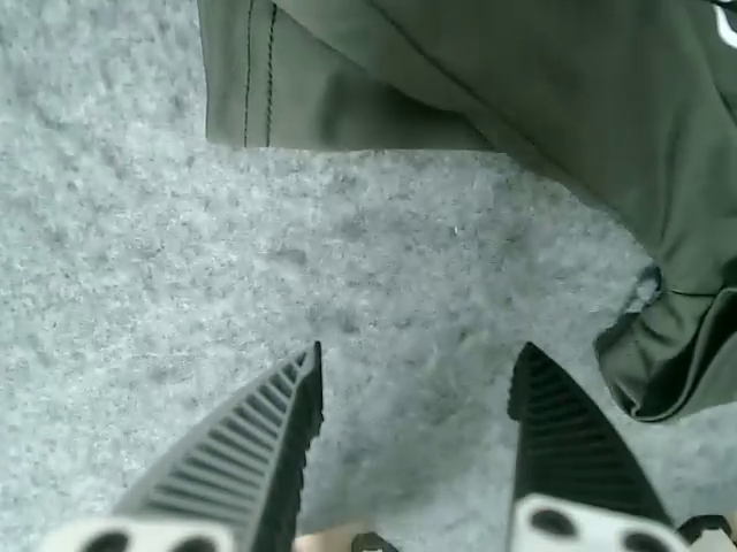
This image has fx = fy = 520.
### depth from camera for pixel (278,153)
~16.3 cm

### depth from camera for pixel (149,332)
~19.7 cm

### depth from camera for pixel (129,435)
~21.5 cm

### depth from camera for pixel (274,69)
~14.8 cm

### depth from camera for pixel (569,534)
~7.1 cm

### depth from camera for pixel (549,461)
~8.8 cm

